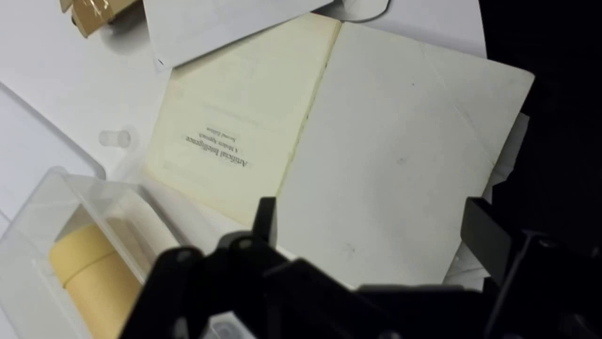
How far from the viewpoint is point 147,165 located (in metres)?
0.43

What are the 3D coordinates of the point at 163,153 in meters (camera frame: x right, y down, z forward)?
(-0.171, -0.021, 0.423)

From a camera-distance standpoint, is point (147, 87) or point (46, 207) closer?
point (46, 207)

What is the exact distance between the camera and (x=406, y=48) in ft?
1.06

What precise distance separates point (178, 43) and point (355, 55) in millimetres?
204

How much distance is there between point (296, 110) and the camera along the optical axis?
36.3 centimetres

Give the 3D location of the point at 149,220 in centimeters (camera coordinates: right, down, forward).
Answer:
(-21.0, 6.7, 47.1)

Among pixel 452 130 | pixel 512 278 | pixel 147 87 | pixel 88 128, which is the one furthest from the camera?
pixel 88 128

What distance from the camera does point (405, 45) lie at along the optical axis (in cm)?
32.4

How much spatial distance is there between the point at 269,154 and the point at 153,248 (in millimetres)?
228

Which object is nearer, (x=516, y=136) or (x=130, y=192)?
(x=516, y=136)

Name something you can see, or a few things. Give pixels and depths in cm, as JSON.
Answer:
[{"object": "blue book", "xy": [400, 117], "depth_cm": 32.4}, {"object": "cream title page", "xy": [225, 117], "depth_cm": 39.2}, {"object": "yellow bottle", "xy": [99, 277], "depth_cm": 39.7}]

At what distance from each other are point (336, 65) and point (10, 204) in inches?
23.58

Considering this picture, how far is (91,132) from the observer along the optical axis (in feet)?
1.70

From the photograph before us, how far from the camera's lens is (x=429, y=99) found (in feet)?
1.04

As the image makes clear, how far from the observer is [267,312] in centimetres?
9.9

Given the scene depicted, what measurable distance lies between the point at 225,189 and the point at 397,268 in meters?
0.20

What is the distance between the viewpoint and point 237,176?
38.8 cm
